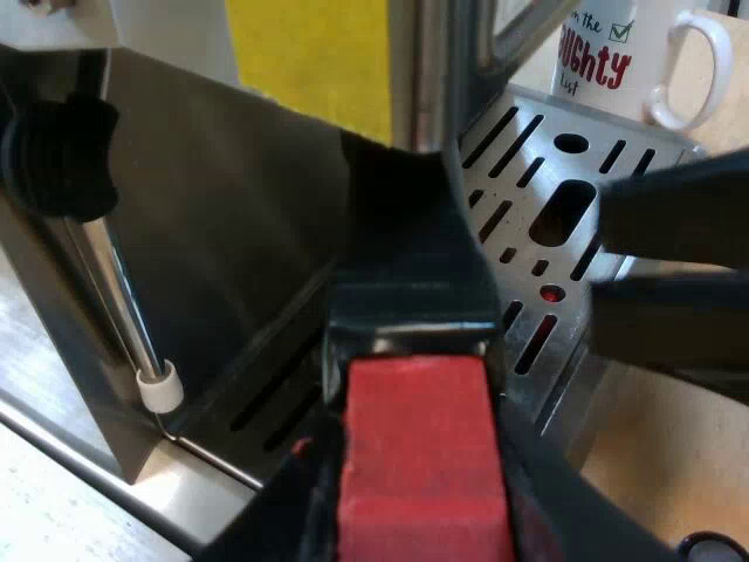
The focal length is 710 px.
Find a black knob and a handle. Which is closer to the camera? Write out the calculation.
Black knob: at (53, 151), depth ≈ 16.3 cm
Handle: at (410, 317), depth ≈ 10.0 cm
Depths: 10.0 < 16.3
Closer: handle
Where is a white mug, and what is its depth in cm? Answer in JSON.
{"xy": [632, 59], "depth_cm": 45.5}
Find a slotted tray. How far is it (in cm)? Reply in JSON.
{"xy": [533, 117], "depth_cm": 39.9}
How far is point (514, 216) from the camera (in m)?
0.35
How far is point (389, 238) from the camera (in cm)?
11.3
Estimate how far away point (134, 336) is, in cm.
21.6
